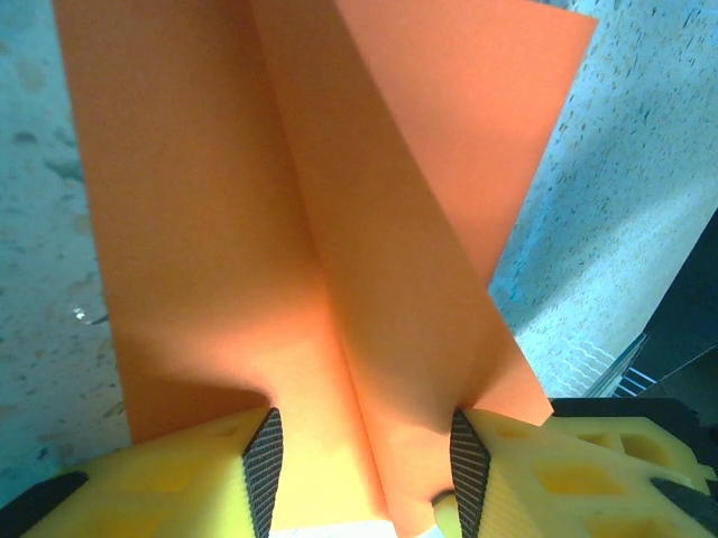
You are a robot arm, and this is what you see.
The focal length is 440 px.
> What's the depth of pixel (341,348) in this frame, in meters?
0.100 m
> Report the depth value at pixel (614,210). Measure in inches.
7.8 in
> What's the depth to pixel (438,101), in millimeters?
83 mm
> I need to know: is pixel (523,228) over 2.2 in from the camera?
yes
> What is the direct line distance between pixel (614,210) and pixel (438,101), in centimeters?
15.4 cm
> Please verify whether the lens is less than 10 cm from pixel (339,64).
yes
